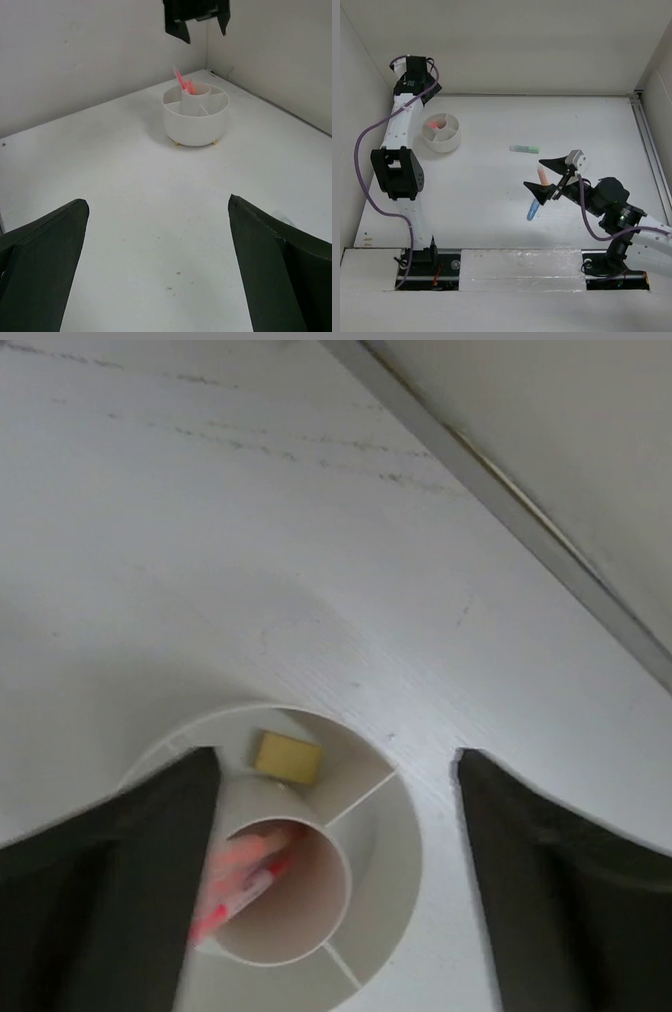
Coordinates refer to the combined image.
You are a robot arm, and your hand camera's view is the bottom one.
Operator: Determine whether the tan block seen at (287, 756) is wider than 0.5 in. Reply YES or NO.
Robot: YES
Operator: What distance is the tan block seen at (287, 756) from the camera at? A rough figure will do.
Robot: 31 cm
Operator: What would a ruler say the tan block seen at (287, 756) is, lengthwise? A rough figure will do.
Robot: 3 cm
